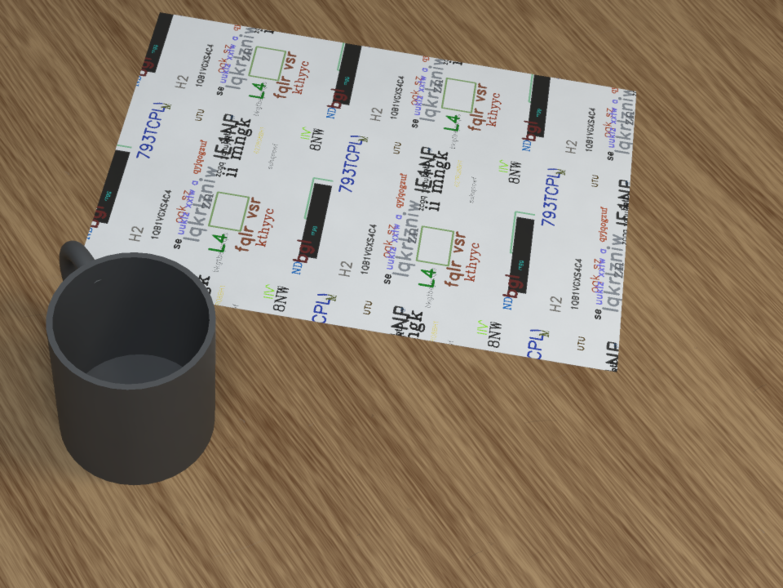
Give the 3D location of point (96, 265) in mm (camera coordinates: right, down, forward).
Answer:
(-141, -14, 786)

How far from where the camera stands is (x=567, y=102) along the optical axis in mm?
997

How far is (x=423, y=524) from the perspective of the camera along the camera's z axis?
818mm

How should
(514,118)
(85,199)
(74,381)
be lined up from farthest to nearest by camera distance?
(514,118) → (85,199) → (74,381)

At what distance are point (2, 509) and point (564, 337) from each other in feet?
1.014

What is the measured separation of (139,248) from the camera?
0.903m

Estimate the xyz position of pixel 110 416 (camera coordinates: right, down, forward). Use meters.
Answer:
(-0.131, 0.057, 0.765)

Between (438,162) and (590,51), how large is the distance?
13.9cm

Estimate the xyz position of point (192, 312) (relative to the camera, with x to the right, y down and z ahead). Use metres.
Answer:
(-0.098, 0.009, 0.808)

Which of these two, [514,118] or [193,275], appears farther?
[514,118]

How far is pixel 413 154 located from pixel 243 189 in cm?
10.3

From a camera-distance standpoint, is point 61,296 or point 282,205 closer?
point 61,296

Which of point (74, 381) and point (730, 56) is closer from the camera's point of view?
point (74, 381)

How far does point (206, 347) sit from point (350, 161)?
0.225m

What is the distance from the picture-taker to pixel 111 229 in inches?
35.77

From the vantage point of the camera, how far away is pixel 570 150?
974mm

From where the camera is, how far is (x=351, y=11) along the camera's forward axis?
40.44 inches

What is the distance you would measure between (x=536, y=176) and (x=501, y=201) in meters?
0.029

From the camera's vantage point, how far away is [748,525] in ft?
2.738

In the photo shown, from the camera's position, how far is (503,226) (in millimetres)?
935

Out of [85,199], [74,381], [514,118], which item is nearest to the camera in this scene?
[74,381]

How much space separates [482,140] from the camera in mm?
973

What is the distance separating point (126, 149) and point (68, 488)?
22.2 centimetres
